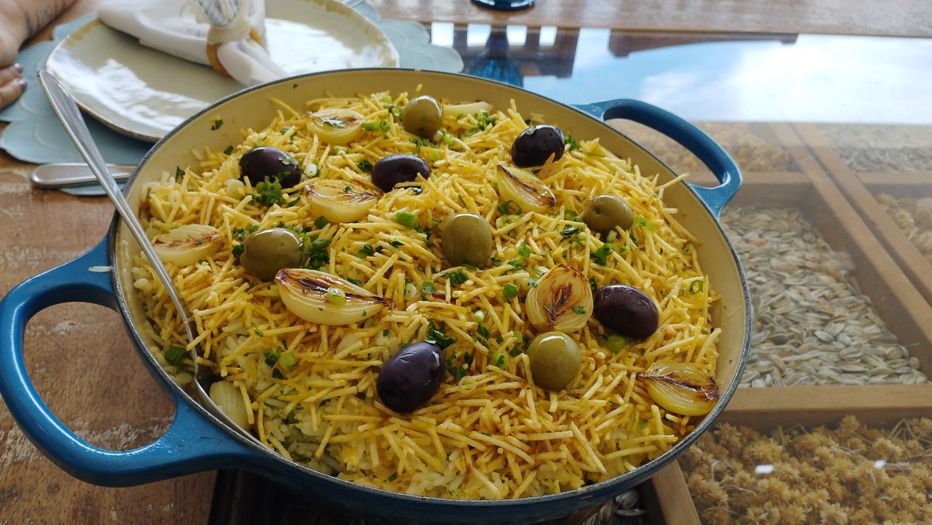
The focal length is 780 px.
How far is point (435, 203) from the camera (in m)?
0.364
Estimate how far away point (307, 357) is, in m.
0.316
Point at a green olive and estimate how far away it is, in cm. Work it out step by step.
Position in the image: (271, 252)
Opposite edges: (239, 261), (303, 243)
Span in the image = √((303 - 239)² + (261 - 243)²) = 66 px
Actual span ≈ 2.8 cm
Depth = focal length × actual span / span in the image = 780 × 2.8 / 66 = 33.1 cm
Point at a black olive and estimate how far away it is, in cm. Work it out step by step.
Position in the image: (411, 376)
Opposite edges: (386, 405), (438, 344)
Span in the image = √((438 - 386)² + (405 - 344)²) = 80 px
Actual span ≈ 3.1 cm
Depth = focal length × actual span / span in the image = 780 × 3.1 / 80 = 30.2 cm
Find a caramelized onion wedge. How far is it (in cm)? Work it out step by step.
Position in the image: (318, 302)
Opposite edges: (275, 281), (379, 310)
Span in the image = √((379 - 275)² + (310 - 281)²) = 108 px
Actual span ≈ 4.5 cm
Depth = focal length × actual span / span in the image = 780 × 4.5 / 108 = 32.5 cm
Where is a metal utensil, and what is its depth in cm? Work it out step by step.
Position in the image: (136, 230)
Opposite edges: (43, 70), (256, 440)
Span in the image = √((256 - 43)² + (440 - 70)²) = 427 px
Actual span ≈ 18.4 cm
Depth = focal length × actual span / span in the image = 780 × 18.4 / 427 = 33.6 cm
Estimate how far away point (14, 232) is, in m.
0.440
